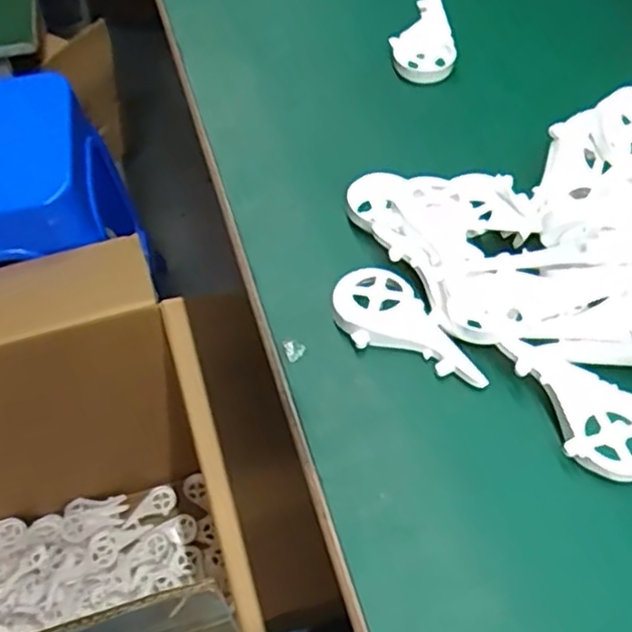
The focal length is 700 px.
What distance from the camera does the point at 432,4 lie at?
55.6cm

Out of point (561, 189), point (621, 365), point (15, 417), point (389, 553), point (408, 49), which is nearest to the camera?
point (389, 553)

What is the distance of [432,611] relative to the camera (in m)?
0.305

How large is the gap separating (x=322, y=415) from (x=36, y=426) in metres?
0.783

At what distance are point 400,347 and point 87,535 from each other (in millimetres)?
835

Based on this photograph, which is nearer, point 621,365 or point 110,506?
point 621,365

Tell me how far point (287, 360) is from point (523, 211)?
0.168 metres

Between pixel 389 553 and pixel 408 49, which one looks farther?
pixel 408 49

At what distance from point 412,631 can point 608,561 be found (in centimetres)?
9.5

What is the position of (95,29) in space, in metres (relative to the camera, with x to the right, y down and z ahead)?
(-0.385, -0.499, 1.228)

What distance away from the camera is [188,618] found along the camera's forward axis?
44.4 centimetres

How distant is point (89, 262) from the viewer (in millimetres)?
904

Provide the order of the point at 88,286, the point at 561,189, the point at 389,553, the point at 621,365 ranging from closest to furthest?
the point at 389,553, the point at 621,365, the point at 561,189, the point at 88,286

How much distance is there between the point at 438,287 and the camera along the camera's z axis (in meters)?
0.390

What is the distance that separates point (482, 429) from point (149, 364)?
28.68 inches

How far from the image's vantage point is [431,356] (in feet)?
1.246

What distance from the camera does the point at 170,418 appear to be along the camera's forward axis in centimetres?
106.0

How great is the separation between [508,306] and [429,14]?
0.287 m

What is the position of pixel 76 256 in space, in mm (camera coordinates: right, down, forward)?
(-318, -79, 922)

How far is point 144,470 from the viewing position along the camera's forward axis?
1.092 meters

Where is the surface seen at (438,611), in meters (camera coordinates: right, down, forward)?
(0.054, 0.131, 0.305)

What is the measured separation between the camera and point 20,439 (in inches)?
40.14

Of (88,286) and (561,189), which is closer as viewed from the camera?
(561,189)
